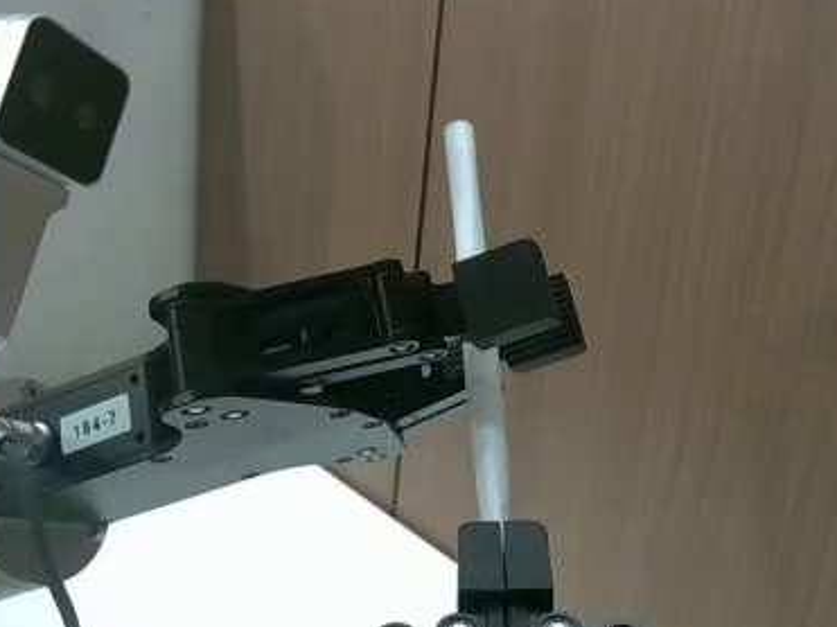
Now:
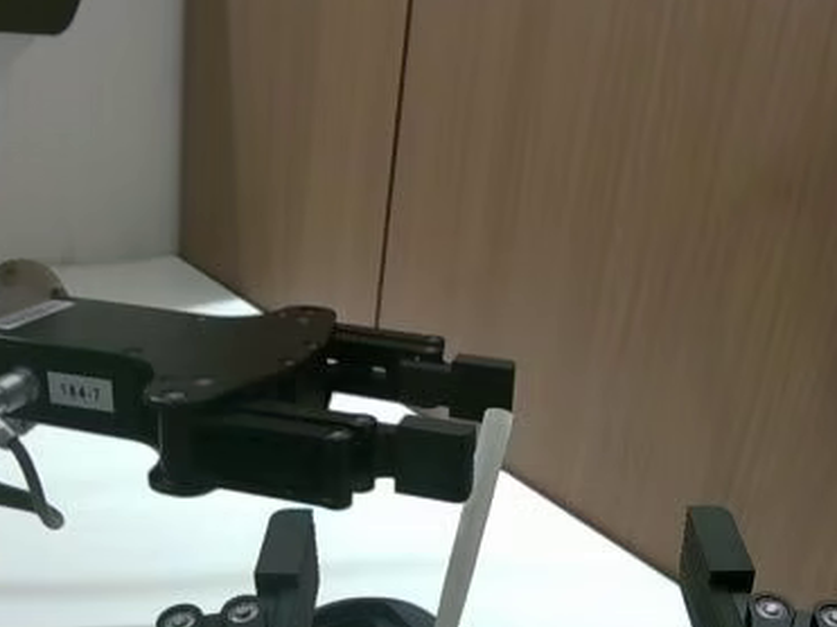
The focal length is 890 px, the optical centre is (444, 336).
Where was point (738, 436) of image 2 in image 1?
[804, 604]
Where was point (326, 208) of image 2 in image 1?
hidden
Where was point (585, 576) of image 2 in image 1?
out of view
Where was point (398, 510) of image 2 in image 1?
out of view
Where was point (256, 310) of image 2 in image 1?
hidden
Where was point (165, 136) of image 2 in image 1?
[181, 254]
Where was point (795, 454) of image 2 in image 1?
out of view
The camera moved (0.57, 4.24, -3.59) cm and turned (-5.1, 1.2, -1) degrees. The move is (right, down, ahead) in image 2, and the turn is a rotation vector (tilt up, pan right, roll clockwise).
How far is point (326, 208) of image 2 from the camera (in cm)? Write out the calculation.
Same point in image 1: hidden, so can't triangulate
Depth ~ 77.1 cm
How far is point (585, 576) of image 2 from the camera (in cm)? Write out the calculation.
Same point in image 1: out of view, so can't triangulate
Depth ~ 54.0 cm
